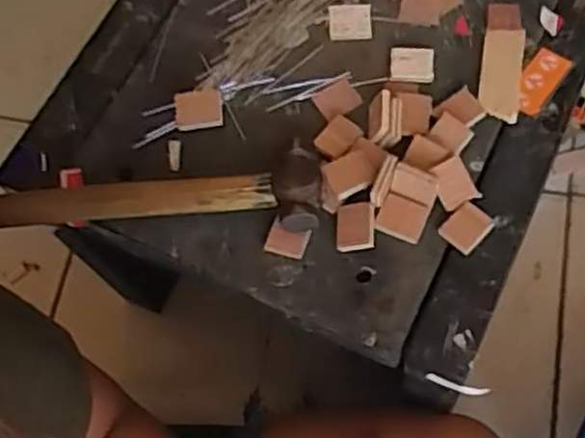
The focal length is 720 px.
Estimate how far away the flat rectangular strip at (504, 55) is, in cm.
41.7
